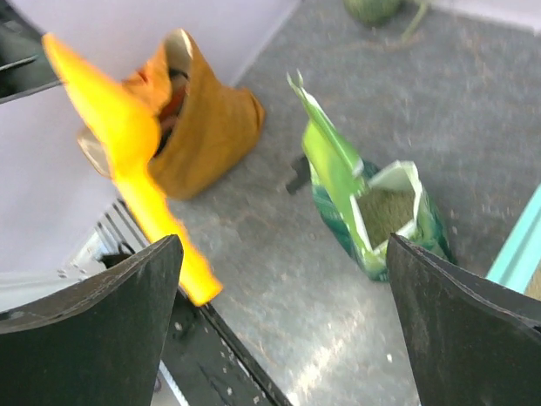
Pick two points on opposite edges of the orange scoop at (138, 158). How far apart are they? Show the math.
Real size ≈ 19.0 cm
Edge pixels: (89, 64), (212, 297)
Size in the image = √((212 - 89)² + (297 - 64)²) = 263 px
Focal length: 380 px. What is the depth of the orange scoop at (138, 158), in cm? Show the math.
Depth = focal length × real size / size in the image = 380 × 19.0 / 263 = 27.5 cm
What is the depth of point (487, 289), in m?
0.089
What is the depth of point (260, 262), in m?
0.676
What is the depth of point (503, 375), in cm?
7.0
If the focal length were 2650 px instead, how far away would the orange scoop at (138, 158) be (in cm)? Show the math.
Depth = focal length × real size / size in the image = 2650 × 19.0 / 263 = 191.4 cm
